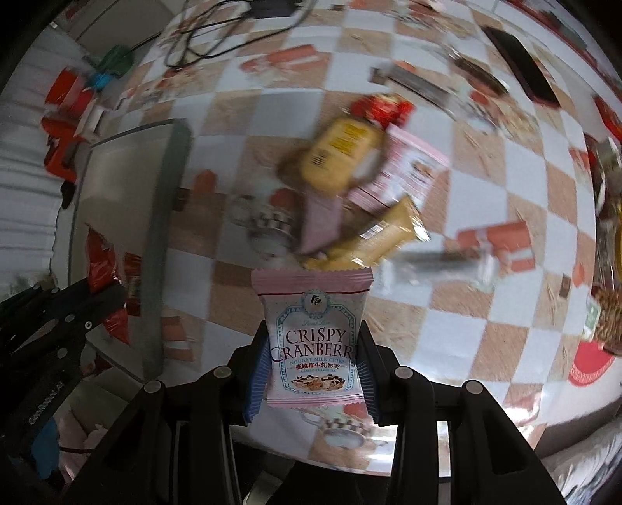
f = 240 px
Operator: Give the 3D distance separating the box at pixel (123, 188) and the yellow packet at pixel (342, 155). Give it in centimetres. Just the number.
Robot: 26.2
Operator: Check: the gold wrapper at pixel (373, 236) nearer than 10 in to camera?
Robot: yes
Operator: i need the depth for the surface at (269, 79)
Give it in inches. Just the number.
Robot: 7.4
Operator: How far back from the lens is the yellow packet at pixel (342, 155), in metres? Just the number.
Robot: 0.173
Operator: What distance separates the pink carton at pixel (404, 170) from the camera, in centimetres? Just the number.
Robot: 17.2
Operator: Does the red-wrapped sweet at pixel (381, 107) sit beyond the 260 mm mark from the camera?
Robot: no
